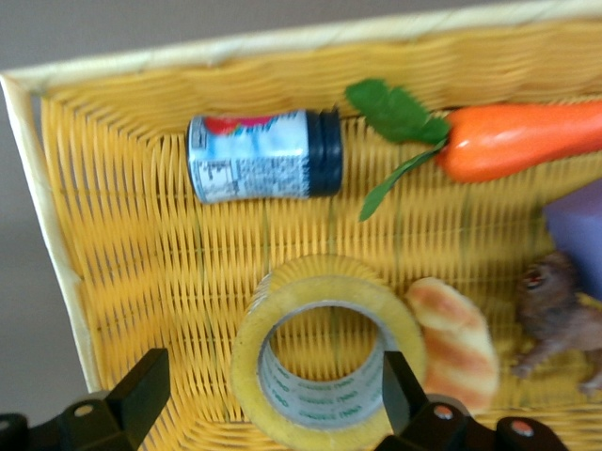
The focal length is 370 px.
Q: To get the basket at (x=160, y=268) onto the tape, is the required image direction down or up?
A: down
Q: relative to the tape, is the basket at (x=160, y=268) left or right in the picture?
A: left
Q: Looking across the image horizontally, which side of the carrot toy are the gripper fingers on?
A: left
